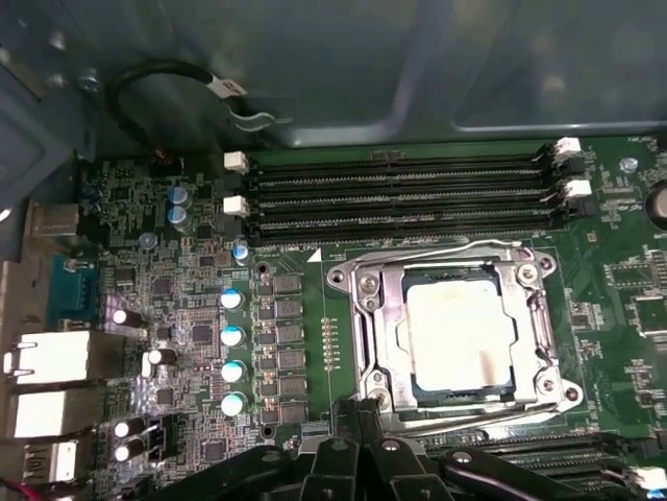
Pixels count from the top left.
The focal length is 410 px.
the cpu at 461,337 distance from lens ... 16.9 cm
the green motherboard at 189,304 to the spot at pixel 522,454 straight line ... 15.0 cm
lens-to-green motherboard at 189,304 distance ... 17.7 cm
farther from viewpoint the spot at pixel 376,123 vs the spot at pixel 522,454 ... the spot at pixel 376,123
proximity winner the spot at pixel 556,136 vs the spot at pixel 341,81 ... the spot at pixel 341,81
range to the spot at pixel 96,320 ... 17.2 cm
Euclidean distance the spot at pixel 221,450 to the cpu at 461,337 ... 10.6 cm
